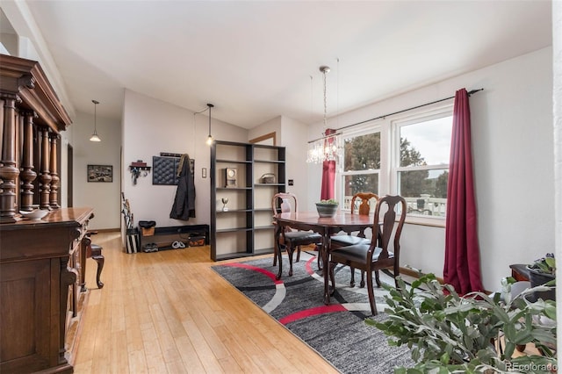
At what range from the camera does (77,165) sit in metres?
6.78

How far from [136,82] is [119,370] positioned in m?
4.37

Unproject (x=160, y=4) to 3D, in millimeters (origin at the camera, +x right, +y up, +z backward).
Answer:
(-1148, 1732, -2555)

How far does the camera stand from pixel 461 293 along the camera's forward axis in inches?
109

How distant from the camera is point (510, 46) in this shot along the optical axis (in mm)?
2365

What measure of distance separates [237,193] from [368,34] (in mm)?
3006

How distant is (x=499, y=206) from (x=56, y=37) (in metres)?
5.44

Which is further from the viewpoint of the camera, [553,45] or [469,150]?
[469,150]

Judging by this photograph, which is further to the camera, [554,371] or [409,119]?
[409,119]

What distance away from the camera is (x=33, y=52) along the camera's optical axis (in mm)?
3250

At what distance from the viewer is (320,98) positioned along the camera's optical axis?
13.4 feet

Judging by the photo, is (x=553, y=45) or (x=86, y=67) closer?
(x=553, y=45)

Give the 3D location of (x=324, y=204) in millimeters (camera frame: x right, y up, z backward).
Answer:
(501, -208, -3100)

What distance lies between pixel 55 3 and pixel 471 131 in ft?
14.7

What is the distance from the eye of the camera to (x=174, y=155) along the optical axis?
18.0ft

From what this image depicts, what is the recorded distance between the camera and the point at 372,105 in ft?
13.0

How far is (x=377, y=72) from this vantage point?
3115mm

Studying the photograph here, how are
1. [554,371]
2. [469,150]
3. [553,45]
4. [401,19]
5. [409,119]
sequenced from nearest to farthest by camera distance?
[553,45] → [554,371] → [401,19] → [469,150] → [409,119]

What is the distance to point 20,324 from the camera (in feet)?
4.80

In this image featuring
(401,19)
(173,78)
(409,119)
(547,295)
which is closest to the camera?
(547,295)

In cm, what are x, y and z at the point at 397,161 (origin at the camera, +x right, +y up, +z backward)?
(161, 36, -372)

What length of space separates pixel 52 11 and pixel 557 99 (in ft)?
13.8

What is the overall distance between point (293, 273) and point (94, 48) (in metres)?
3.97
